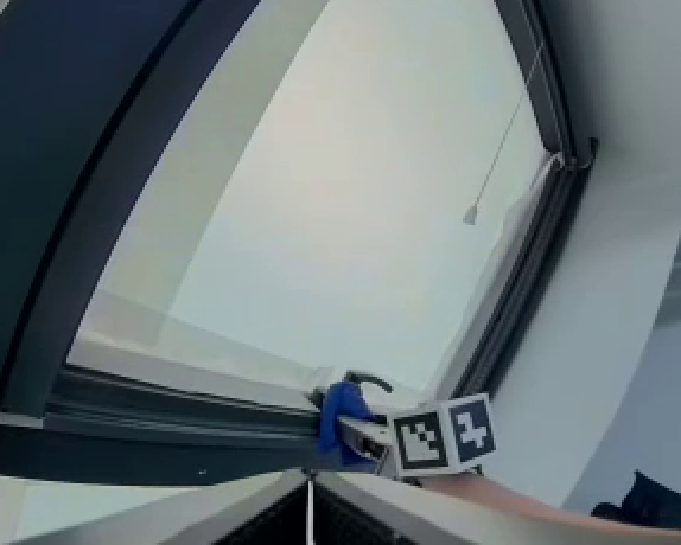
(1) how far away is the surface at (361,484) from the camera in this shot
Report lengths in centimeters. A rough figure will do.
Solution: The depth is 9 cm.
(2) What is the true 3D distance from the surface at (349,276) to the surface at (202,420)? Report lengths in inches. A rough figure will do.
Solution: Somewhere around 10 in.
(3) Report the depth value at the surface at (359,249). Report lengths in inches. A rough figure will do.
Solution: Somewhere near 19 in.
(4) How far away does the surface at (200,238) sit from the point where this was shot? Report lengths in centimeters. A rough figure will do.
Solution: About 32 cm from the camera.
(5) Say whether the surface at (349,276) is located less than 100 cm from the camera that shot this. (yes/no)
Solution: yes
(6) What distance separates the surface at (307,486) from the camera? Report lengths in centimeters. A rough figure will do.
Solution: Close to 9 cm.
